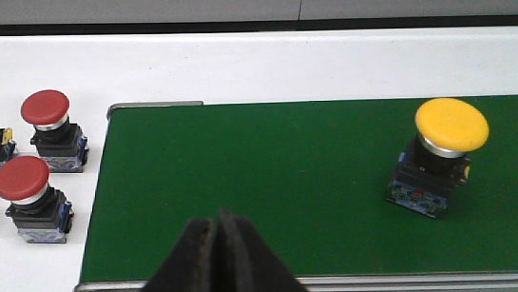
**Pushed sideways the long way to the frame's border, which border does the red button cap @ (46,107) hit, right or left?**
right

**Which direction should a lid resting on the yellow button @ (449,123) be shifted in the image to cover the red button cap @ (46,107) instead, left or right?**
left

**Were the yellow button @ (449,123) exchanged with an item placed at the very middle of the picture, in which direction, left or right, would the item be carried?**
right

